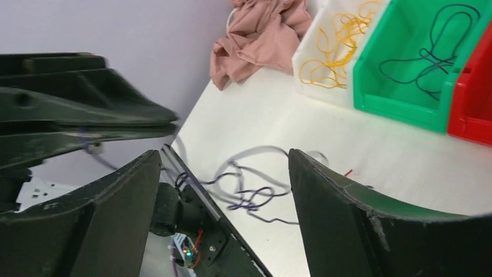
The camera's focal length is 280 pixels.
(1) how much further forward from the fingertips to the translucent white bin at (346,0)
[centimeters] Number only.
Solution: 36.2
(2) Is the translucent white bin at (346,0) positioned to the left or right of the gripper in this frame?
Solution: right
